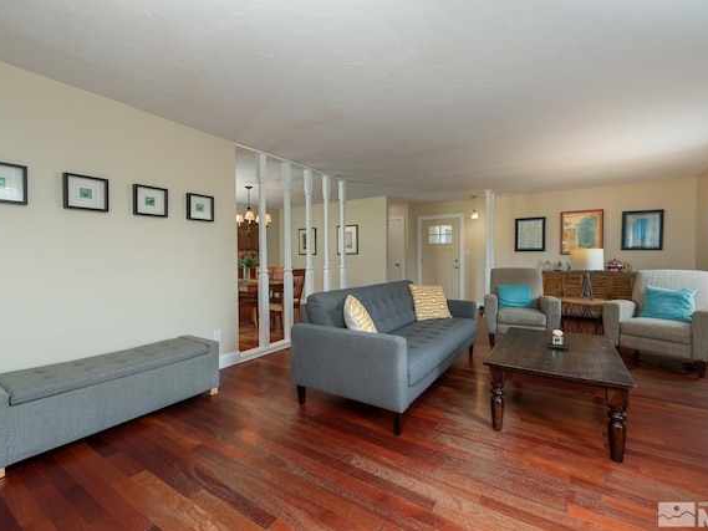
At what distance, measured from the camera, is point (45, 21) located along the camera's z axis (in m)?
1.68

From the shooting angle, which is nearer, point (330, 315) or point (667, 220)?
point (330, 315)

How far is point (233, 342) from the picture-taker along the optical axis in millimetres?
3485

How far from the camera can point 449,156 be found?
12.3 feet

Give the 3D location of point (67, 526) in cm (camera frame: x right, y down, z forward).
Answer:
(-118, 108, 142)

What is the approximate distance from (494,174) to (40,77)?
4628 mm

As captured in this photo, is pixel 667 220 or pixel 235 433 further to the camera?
pixel 667 220

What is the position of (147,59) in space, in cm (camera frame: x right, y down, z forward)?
(-119, -119, 197)

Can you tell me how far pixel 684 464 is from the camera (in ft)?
5.51

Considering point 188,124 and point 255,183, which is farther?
point 255,183

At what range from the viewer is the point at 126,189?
2.65m

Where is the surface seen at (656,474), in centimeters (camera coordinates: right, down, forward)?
(150, 104, 161)

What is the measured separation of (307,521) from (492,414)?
1308mm

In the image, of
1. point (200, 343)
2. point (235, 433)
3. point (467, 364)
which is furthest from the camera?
point (467, 364)

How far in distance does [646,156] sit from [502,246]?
2.86 metres

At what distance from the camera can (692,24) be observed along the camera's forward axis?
157 centimetres

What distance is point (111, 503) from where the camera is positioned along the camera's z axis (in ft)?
5.08

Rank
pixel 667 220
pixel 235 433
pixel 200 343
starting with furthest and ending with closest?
1. pixel 667 220
2. pixel 200 343
3. pixel 235 433

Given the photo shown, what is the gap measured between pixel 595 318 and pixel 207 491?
5.83 m

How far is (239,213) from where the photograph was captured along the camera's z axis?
754 centimetres

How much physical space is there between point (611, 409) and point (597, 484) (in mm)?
397

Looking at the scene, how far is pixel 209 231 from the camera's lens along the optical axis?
3249 millimetres

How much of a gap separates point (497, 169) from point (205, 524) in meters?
4.49
